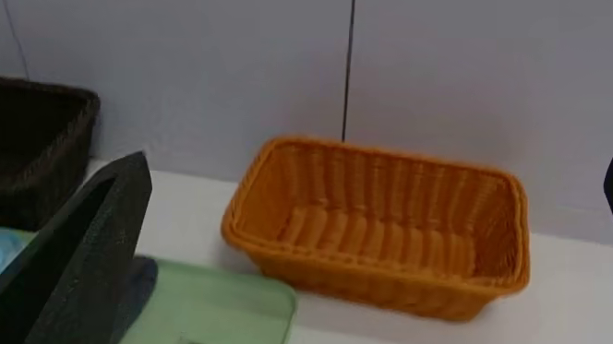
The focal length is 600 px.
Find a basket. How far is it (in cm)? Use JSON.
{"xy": [390, 231], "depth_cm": 70.3}
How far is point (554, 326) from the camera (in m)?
0.61
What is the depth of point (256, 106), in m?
0.69
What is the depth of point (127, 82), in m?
0.71
